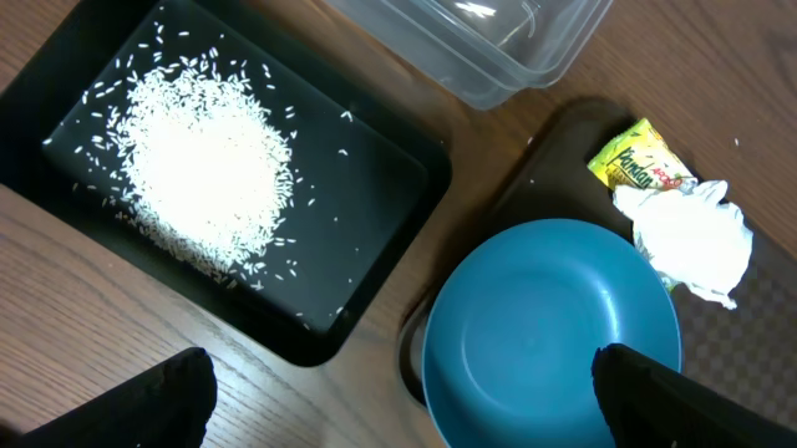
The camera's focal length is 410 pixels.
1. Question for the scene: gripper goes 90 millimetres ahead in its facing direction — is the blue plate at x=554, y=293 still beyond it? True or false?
True
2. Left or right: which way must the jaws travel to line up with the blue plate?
Right
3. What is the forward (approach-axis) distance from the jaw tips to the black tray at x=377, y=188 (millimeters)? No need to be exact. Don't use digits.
Two hundred thirty-four millimetres
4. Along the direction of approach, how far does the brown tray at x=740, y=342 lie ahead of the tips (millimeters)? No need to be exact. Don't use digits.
Two hundred thirteen millimetres
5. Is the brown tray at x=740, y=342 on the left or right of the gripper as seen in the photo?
Right
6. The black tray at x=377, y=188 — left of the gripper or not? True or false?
True
